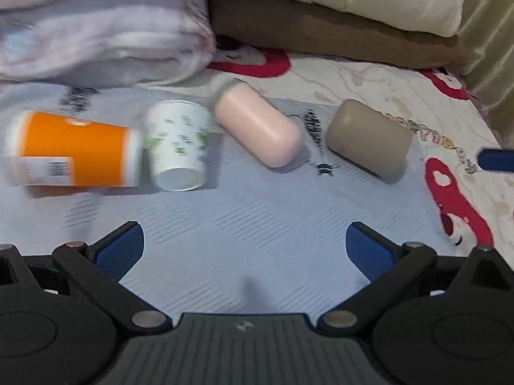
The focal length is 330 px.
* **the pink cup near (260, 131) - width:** 6 centimetres
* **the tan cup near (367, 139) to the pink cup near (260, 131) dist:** 14 centimetres
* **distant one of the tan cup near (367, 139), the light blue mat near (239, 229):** the tan cup
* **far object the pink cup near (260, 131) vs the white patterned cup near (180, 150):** the pink cup
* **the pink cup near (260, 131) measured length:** 11 centimetres
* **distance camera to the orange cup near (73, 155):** 28 centimetres
